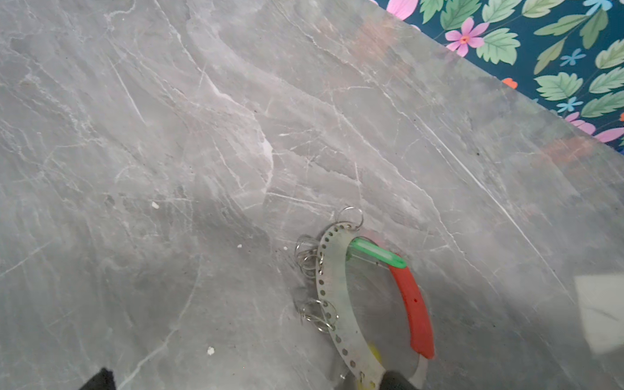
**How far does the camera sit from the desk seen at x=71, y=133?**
19.0 centimeters

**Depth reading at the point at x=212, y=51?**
29.1 centimeters

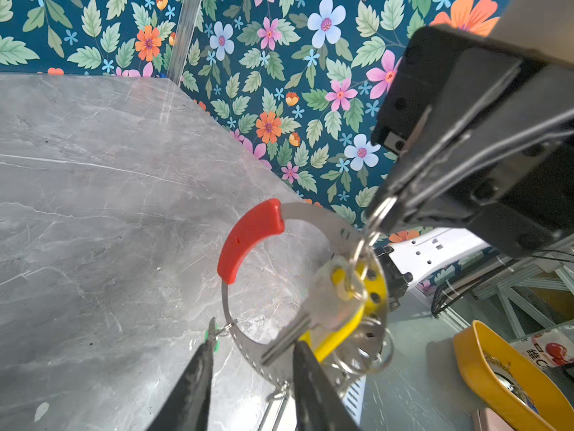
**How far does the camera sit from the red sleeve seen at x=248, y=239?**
12.8 centimeters

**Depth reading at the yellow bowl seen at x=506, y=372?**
63.7 centimeters

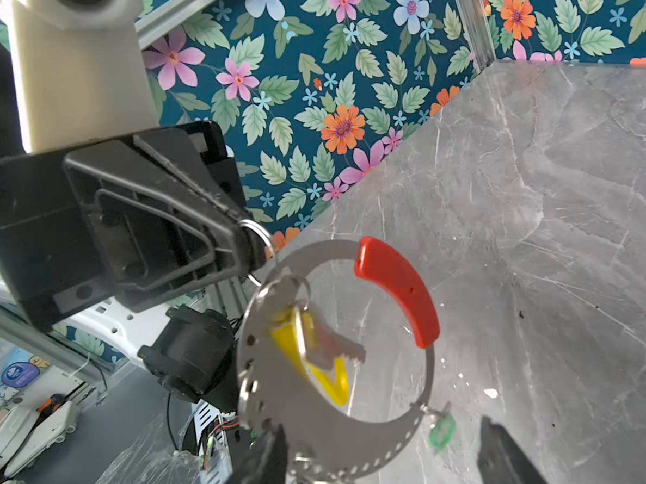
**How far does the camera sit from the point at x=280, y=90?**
71.8 centimeters

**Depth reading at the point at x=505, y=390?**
33.4 centimeters

